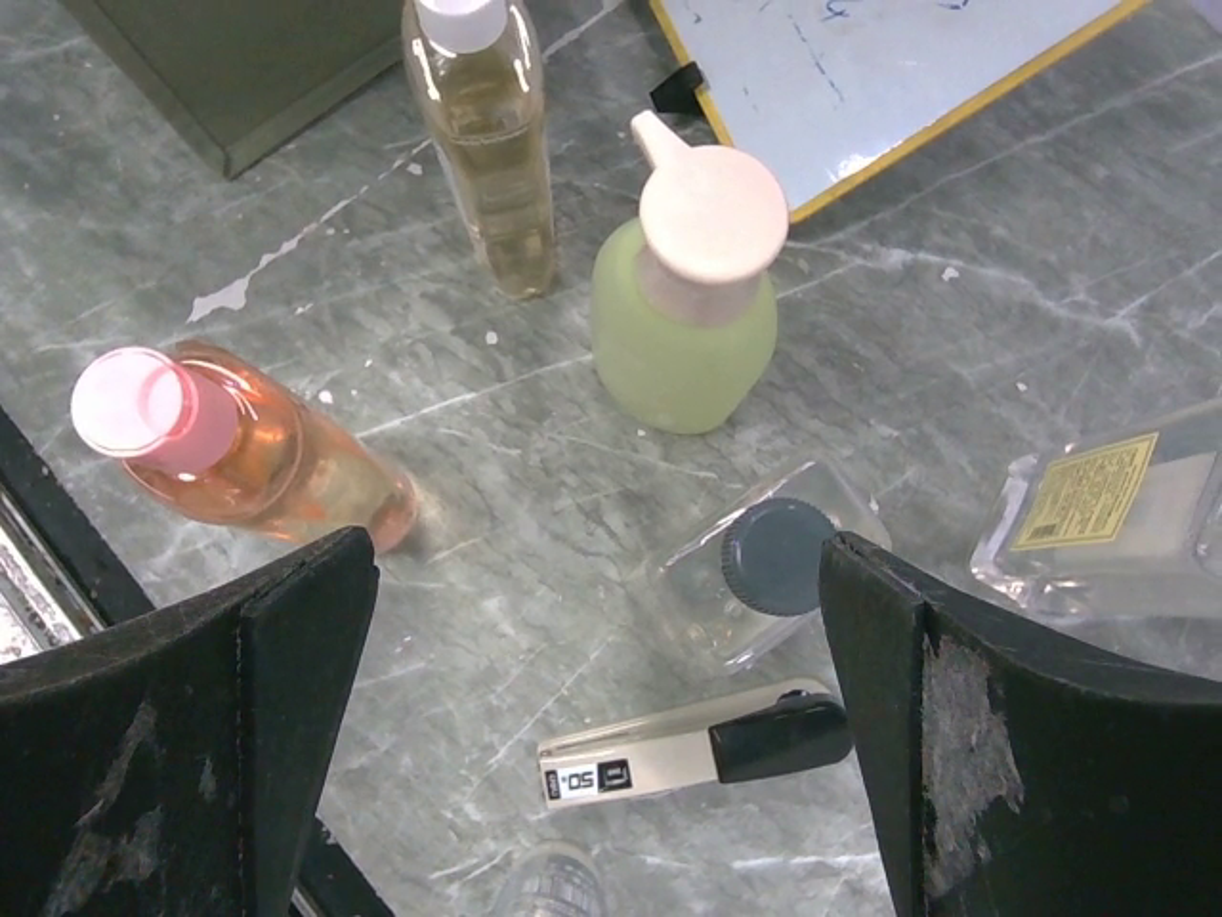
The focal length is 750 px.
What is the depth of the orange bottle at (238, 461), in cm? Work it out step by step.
Real size ≈ 4.9 cm
Edges: (198, 520), (289, 390)
Size in the image = √((289 − 198)² + (520 − 390)²) = 159 px
Distance from the camera = focal length × real size ÷ size in the image = 750 × 4.9 ÷ 159 = 23.1 cm
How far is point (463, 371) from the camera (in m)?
0.412
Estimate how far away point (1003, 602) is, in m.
0.401
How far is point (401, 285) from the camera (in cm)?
42.0
